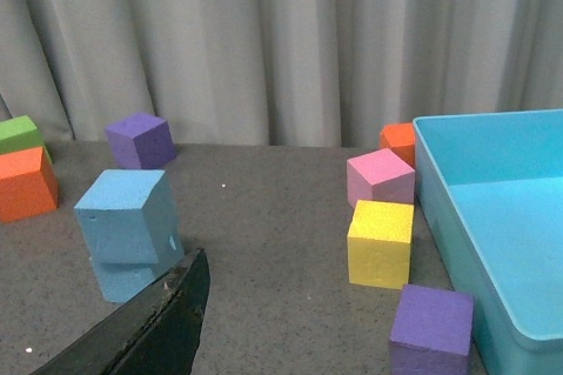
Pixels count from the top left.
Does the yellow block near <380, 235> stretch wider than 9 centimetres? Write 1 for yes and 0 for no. 0
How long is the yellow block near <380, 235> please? About 8.2 centimetres.
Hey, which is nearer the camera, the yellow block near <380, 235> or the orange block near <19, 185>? The yellow block.
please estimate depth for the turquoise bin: About 60.6 centimetres.
